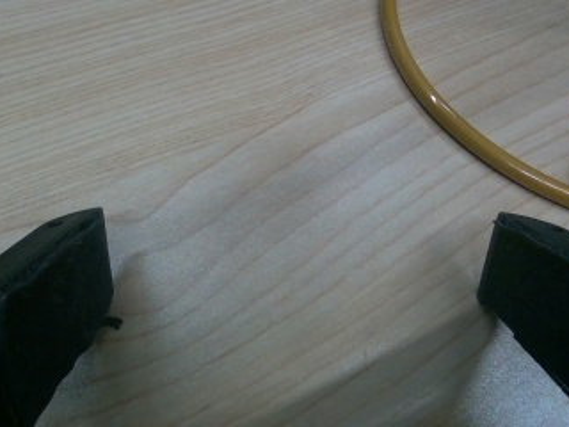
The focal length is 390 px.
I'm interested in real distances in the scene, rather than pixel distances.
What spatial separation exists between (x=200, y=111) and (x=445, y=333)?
0.380 ft

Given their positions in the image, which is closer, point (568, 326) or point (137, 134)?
point (568, 326)

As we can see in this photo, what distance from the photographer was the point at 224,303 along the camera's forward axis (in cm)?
11.9

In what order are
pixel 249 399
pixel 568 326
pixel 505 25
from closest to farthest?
1. pixel 568 326
2. pixel 249 399
3. pixel 505 25

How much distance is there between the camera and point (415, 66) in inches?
6.24

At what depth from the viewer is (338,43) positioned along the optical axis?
170 millimetres

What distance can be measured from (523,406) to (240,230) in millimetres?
97

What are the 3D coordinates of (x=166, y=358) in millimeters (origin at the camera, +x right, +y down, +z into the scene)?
(-35, 43, 111)

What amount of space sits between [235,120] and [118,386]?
0.10 m

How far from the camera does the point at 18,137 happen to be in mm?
139

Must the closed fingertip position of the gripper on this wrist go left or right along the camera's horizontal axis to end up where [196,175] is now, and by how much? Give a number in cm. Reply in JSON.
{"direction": "left", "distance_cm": 3.5}

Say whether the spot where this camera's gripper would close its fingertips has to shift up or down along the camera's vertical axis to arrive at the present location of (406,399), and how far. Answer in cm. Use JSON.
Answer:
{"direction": "down", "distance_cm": 4.6}

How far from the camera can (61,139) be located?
14.0cm

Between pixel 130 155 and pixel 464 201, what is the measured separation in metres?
0.12

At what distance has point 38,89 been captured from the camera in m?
0.15

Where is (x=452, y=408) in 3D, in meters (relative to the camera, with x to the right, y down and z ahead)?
(0.047, 0.055, 0.111)

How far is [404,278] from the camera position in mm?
126

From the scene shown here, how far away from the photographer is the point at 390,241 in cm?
13.1

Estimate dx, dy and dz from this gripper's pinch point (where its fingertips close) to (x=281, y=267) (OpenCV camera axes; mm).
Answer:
(-4, 11, 12)

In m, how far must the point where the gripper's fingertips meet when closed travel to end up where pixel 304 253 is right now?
0.02

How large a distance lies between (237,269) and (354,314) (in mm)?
39

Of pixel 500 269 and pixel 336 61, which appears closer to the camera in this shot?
pixel 500 269

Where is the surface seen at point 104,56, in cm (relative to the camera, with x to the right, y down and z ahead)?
(-7.8, -6.8, 15.9)

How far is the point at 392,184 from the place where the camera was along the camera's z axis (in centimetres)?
14.1

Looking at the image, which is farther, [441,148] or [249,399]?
[441,148]

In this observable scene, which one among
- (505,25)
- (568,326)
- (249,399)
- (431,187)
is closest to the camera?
(568,326)

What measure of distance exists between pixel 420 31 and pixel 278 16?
64 millimetres
